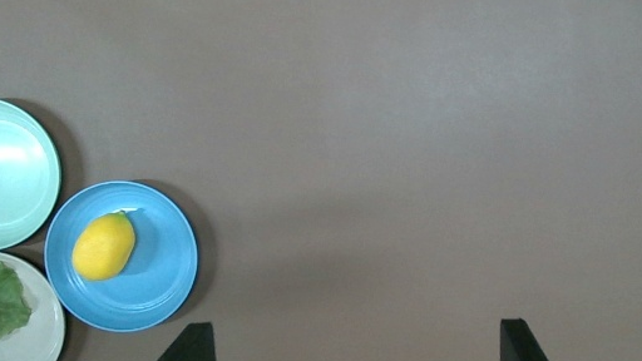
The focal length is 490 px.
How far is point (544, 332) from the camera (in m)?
0.652
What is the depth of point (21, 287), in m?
0.636
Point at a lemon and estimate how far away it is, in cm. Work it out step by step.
Location: (103, 246)
Edge pixels: (84, 229), (126, 264)
Apparent size = sqrt((126 - 84)^2 + (264 - 229)^2) = 55 px
Actual size: about 6.5 cm
Depth = focal length * actual size / apparent size = 490 * 6.5 / 55 = 57.9 cm
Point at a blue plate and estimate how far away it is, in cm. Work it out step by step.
Location: (163, 267)
Edge pixels: (66, 201), (176, 311)
Apparent size = sqrt((176 - 66)^2 + (311 - 201)^2) = 156 px
Actual size: about 20.1 cm
Depth = focal length * actual size / apparent size = 490 * 20.1 / 156 = 63.1 cm
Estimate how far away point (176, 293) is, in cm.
62.9
